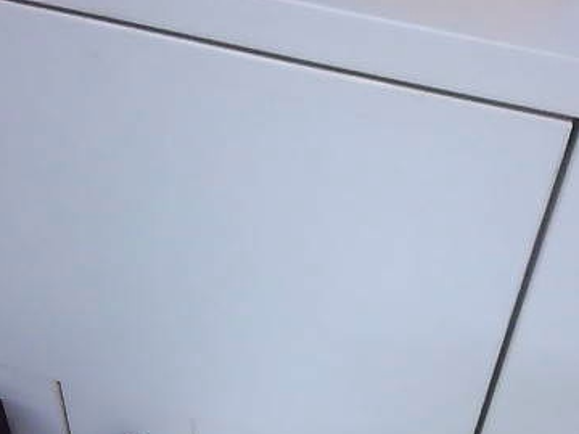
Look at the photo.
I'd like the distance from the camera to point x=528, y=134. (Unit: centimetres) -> 21.9
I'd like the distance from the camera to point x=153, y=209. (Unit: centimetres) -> 28.4
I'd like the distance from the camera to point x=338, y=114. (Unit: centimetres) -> 23.7
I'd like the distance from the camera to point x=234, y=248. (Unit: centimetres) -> 28.2
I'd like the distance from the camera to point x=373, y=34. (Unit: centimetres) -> 21.8
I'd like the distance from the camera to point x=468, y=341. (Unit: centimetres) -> 27.1
